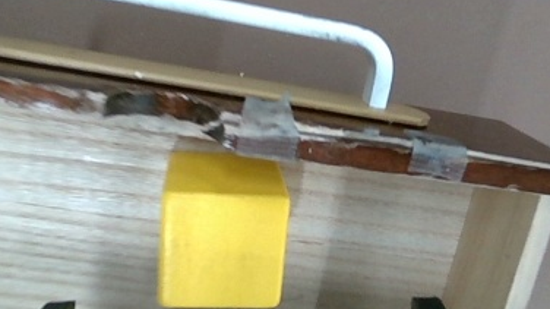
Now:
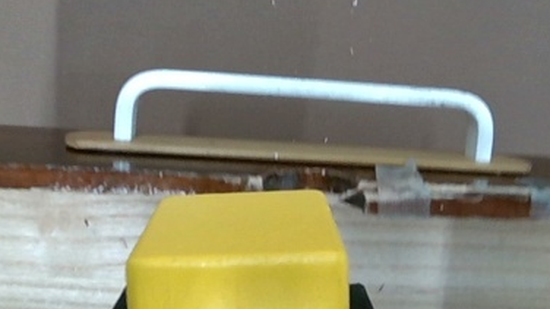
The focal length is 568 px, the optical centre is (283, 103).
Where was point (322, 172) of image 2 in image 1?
[185, 97]
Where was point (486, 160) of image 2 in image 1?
[381, 107]
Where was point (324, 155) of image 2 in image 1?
[194, 81]
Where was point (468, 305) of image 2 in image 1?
[354, 260]
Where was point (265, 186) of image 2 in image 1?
[111, 105]
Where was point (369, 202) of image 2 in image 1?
[228, 136]
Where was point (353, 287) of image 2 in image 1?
on the gripper
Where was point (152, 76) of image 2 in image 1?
out of view
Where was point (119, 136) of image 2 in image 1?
out of view
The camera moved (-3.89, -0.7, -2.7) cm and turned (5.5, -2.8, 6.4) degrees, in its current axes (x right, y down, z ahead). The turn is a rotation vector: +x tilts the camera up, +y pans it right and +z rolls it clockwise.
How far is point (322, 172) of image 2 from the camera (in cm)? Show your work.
Same point in image 1: (185, 97)
Lens distortion: small
With the camera's turn undone = (185, 97) rotated by (-5.5, 2.8, -6.4) degrees = (216, 161)
Parallax in x = 216 − 322 = -106 px
Pixels from centre = 216 − 283 = -67 px
Depth = (focal length × move right − pixels from centre × move ahead) / parallax = (568 × (-3.89) − (-67) × (-2.7)) / (-106) = (-2209.52 − 180.9) / (-106) = -2390.42 / (-106) = 22.6 cm
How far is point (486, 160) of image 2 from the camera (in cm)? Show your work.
Same point in image 1: (381, 107)
Lens distortion: small
With the camera's turn undone = (381, 107) rotated by (-5.5, 2.8, -6.4) degrees = (413, 149)
Parallax in x = 413 − 486 = -73 px
Pixels from centre = 413 − 283 = 130 px
Depth = (focal length × move right − pixels from centre × move ahead) / parallax = (568 × (-3.89) − 130 × (-2.7)) / (-73) = (-2209.52 − (-351)) / (-73) = -1858.52 / (-73) = 25.5 cm
